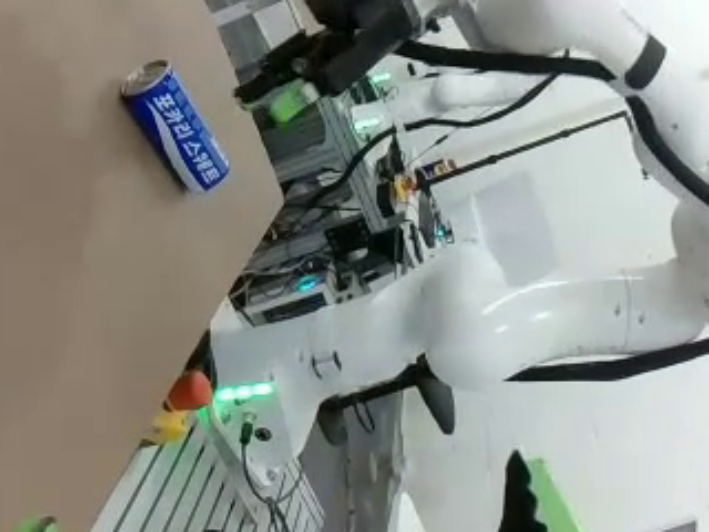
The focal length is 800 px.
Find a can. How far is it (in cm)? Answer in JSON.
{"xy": [156, 96], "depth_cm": 71.8}
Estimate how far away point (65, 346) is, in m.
0.534
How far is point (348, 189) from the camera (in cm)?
280.7
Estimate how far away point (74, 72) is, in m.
0.643
